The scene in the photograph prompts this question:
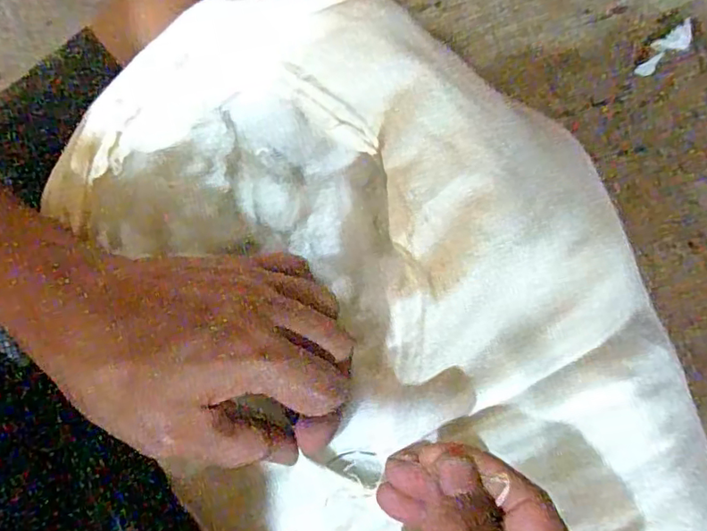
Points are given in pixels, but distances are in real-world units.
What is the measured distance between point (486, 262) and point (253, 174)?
0.122 metres

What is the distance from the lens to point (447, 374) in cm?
25.3

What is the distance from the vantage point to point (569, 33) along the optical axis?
84.7 cm

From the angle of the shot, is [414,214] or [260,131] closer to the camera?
[414,214]

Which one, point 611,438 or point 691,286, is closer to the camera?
point 611,438

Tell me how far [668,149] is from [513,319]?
2.319ft

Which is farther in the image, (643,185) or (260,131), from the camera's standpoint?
(643,185)

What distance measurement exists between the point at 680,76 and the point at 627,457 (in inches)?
30.56

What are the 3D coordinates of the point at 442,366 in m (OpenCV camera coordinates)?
(0.038, 0.044, 0.247)

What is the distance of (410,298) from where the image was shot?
0.769ft

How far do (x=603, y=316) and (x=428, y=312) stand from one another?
0.346 ft

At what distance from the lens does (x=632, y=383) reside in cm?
27.8

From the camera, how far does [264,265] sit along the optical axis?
0.904 ft

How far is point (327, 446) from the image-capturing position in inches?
10.00

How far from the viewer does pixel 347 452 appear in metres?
0.255

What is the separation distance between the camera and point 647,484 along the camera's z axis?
259mm

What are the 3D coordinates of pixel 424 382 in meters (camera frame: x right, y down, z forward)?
(0.031, 0.051, 0.245)

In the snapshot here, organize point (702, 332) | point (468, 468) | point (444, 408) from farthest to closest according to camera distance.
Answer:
point (702, 332) → point (444, 408) → point (468, 468)

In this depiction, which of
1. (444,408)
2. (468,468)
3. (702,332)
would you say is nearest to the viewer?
(468,468)

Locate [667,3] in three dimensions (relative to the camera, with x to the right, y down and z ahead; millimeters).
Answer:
(465, -389, 866)

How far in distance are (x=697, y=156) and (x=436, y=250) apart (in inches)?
29.81

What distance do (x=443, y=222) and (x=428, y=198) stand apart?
1.2 cm

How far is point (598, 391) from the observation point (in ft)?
0.894
